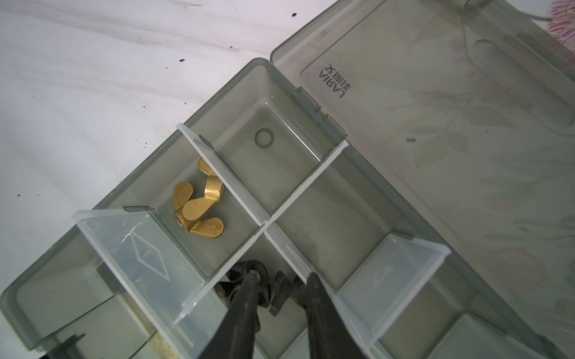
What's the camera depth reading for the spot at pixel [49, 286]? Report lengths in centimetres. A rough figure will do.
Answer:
The depth is 12 centimetres.
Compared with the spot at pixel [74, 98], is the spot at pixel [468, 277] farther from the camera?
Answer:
no
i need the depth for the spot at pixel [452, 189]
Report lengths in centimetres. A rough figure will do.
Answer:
Maybe 16 centimetres.
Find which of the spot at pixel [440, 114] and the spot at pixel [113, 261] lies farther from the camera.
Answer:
The more distant is the spot at pixel [440, 114].
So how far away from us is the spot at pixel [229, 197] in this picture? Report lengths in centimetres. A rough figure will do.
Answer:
The spot at pixel [229, 197] sits about 16 centimetres away.
